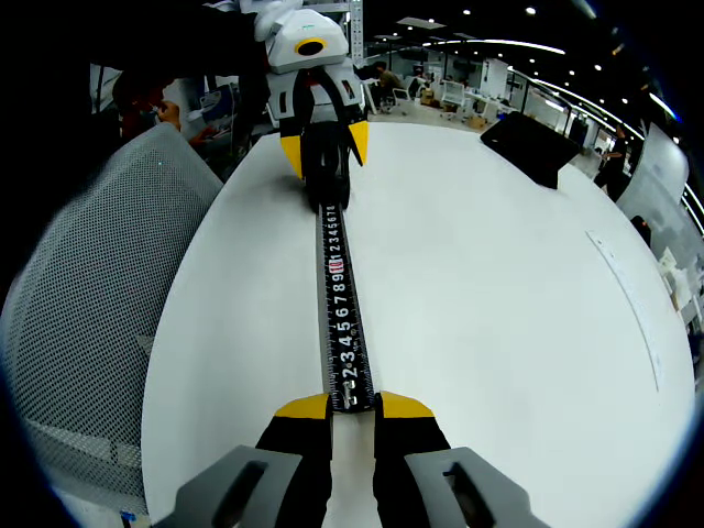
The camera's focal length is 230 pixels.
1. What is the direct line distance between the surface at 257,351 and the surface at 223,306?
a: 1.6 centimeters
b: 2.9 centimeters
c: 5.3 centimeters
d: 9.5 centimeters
c
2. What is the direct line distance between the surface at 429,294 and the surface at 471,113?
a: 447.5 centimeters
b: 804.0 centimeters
a
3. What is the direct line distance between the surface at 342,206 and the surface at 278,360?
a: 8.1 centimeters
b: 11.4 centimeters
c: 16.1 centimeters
c
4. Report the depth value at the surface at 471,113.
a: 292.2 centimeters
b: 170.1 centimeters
a
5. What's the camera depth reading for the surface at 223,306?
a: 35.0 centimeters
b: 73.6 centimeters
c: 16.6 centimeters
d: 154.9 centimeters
c
